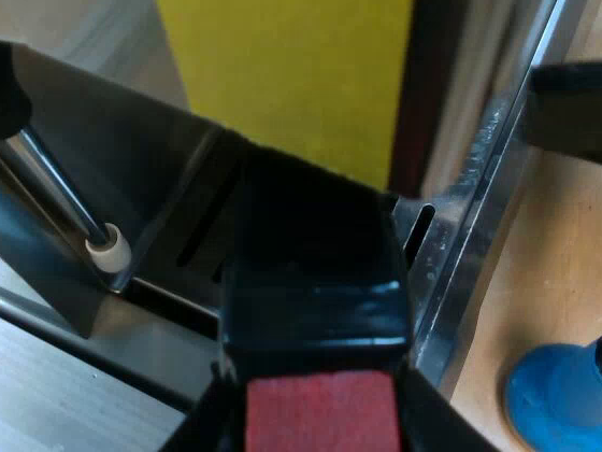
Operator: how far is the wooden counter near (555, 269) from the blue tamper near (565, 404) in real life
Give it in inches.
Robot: 3.2 inches
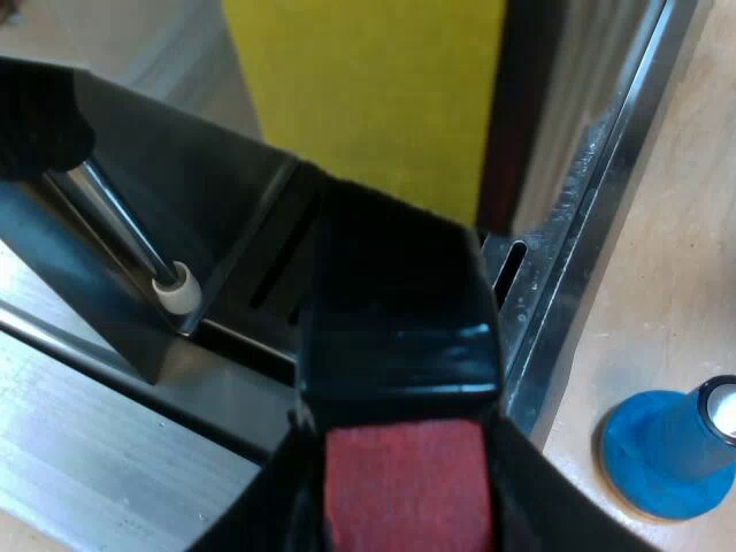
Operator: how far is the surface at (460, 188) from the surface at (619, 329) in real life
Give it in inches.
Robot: 10.5 inches
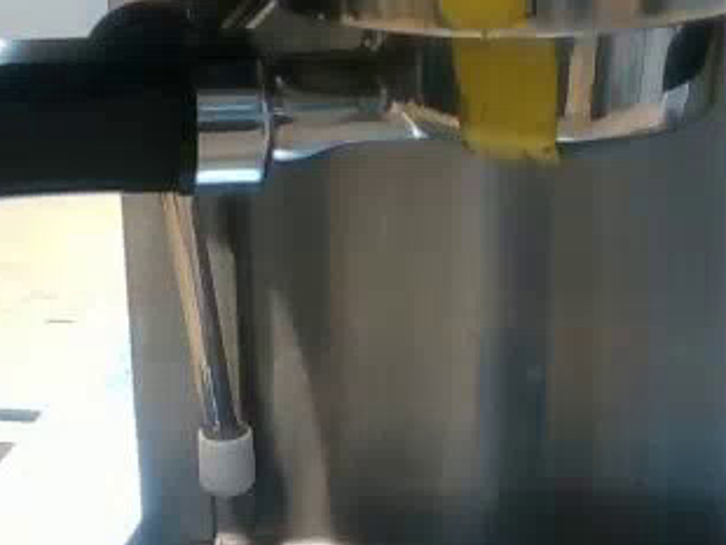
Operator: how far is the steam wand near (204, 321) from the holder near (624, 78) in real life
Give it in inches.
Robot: 5.1 inches
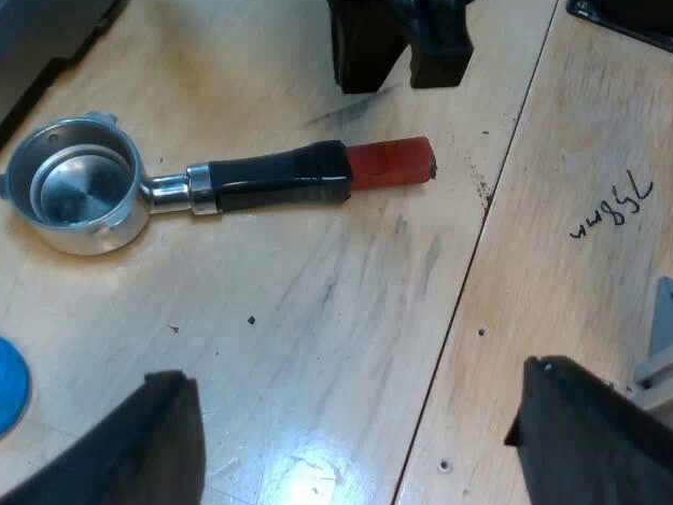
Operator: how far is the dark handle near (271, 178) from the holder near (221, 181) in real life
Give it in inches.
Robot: 1.0 inches
